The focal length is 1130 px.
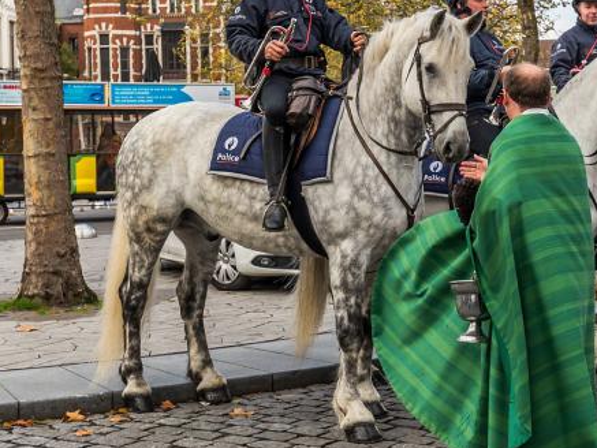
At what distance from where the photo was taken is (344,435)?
6294mm

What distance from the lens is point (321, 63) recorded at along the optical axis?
7080 mm

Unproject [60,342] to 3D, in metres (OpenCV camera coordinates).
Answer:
(-1.89, 0.94, 9.27)

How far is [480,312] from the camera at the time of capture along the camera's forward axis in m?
4.66

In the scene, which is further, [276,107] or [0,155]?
[0,155]

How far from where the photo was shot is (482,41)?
7763 millimetres

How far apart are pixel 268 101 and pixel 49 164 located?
197 inches

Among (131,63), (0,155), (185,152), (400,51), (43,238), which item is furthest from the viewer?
(131,63)

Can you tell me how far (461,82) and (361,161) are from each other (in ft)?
2.89

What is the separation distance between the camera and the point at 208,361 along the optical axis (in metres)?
7.51

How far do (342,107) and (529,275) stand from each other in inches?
93.3

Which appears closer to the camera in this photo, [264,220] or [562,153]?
[562,153]

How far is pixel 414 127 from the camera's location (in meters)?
6.22

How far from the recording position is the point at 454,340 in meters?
4.97

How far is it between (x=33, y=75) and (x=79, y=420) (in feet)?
16.3

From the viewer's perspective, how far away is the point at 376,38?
6.31 meters

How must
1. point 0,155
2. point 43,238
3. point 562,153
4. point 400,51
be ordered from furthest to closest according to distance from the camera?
point 0,155
point 43,238
point 400,51
point 562,153

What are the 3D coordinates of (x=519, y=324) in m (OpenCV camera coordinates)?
(0.89, 0.41, 4.49)

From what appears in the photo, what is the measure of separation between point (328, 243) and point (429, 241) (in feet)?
4.66

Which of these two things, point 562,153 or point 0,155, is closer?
point 562,153

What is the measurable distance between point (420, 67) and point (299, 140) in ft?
3.49

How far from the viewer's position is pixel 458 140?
561 cm

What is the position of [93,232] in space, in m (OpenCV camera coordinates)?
(-3.81, 0.16, 21.58)
